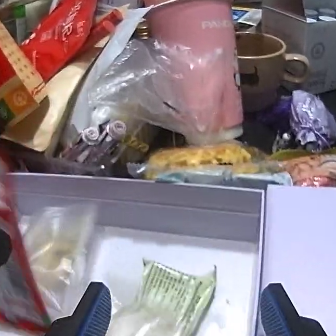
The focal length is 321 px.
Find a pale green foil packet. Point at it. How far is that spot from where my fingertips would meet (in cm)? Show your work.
Where the fingertips would meet: at (188, 291), depth ≈ 12.9 cm
Pale green foil packet: at (177, 291), depth ≈ 21.0 cm
Ahead = object depth − fingertip depth = 21.0 − 12.9 = 8.1 cm
Right of the fingertips ≈ -0.7 cm
Down from the fingertips ≈ 2.2 cm
Total distance = √(ahead² + right² + down²) = √(8.1² + (-0.7)² + 2.2²) = 8.4 cm
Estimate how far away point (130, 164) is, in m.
0.230
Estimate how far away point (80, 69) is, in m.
0.276
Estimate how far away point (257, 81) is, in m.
0.316
